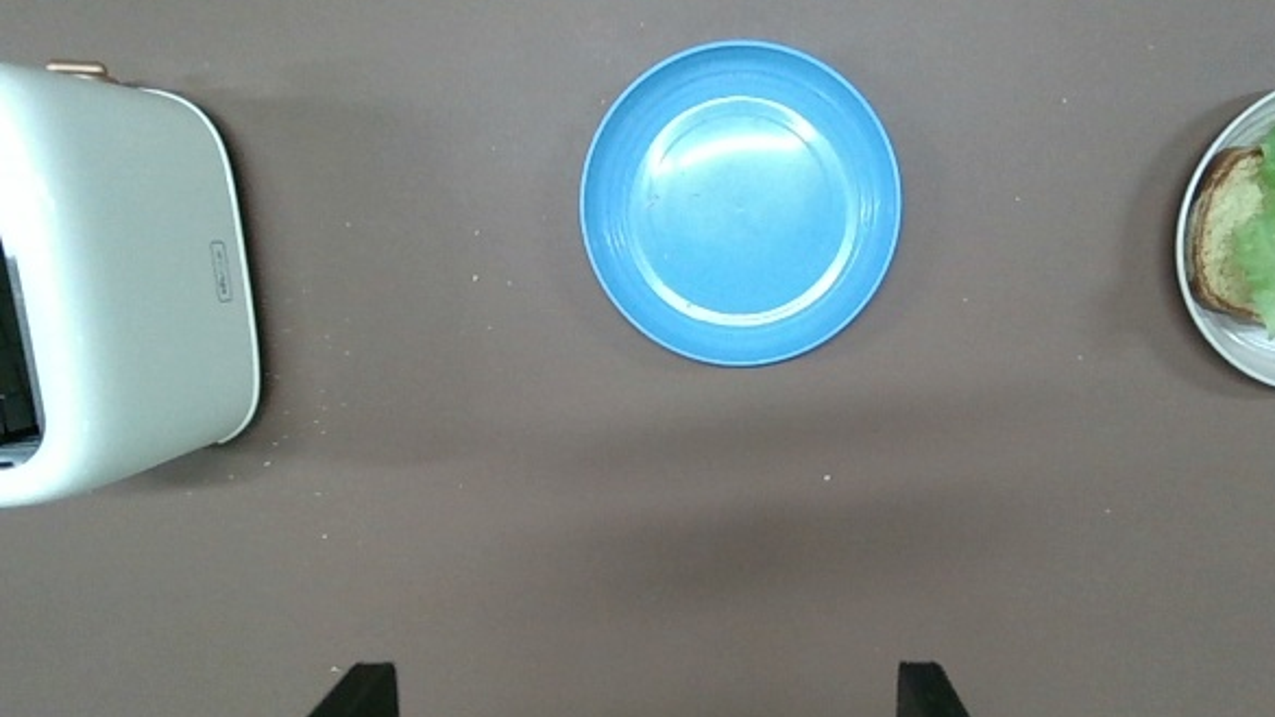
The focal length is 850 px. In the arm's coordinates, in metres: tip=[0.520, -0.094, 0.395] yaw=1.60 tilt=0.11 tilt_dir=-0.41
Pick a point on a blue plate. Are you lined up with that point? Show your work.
Blue plate: pixel (737, 181)
Spot straight below the gripper: (716, 343)
Error right in the picture ≈ 0.015 m
Error up in the picture ≈ 0.103 m
Picture right, in the arm's axes = (cos(yaw), sin(yaw)) = (cos(1.60), sin(1.60)) = (-0.029, 1.000)
Picture up, in the arm's axes = (-sin(yaw), cos(yaw)) = (-1.000, -0.029)
Move = error right × picture right + error up × picture up = 0.015 × (-0.029, 1.000) + 0.103 × (-1.000, -0.029) = (-0.103, 0.012) m
New position = tip + move = (0.520, -0.094) + (-0.103, 0.012) = (0.417, -0.082) m
Length of the move = √((-0.103)² + 0.012²) = 0.104 m
Lined up (within 0.02 m)? 0.104 ≥ 0.02, so no
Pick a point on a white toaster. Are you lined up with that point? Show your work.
White toaster: pixel (127, 323)
Spot straight below the gripper: (716, 343)
Error right in the picture ≈ -0.305 m
Error up in the picture ≈ 0.037 m
Picture right, in the arm's axes = (cos(yaw), sin(yaw)) = (cos(1.60), sin(1.60)) = (-0.029, 1.000)
Picture up, in the arm's axes = (-sin(yaw), cos(yaw)) = (-1.000, -0.029)
Move = error right × picture right + error up × picture up = -0.305 × (-0.029, 1.000) + 0.037 × (-1.000, -0.029) = (-0.028, -0.306) m
New position = tip + move = (0.520, -0.094) + (-0.028, -0.306) = (0.492, -0.400) m
Length of the move = √((-0.028)² + (-0.306)²) = 0.307 m
Lined up (within 0.02 m)? 0.307 ≥ 0.02, so no
